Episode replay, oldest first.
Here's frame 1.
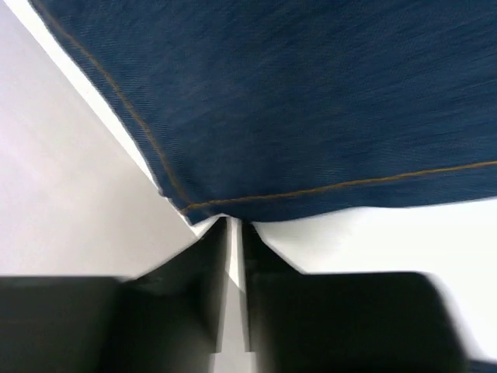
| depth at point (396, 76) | 0.086 metres. |
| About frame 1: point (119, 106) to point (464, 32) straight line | 0.132 metres. |
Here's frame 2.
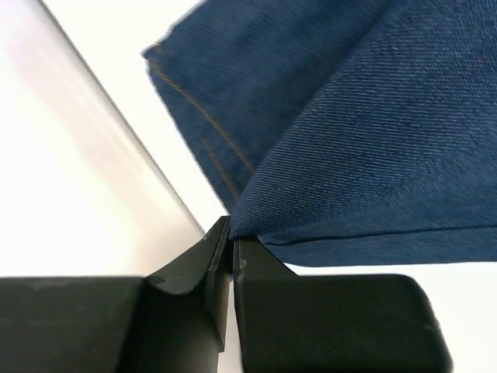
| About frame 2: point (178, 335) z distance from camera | 0.048 metres. |
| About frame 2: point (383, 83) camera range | 0.105 metres. |
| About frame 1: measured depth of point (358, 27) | 0.081 metres. |
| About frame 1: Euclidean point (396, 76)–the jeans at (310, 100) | 0.026 metres. |
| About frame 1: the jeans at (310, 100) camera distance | 0.100 metres. |
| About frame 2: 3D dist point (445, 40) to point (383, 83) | 0.022 metres. |
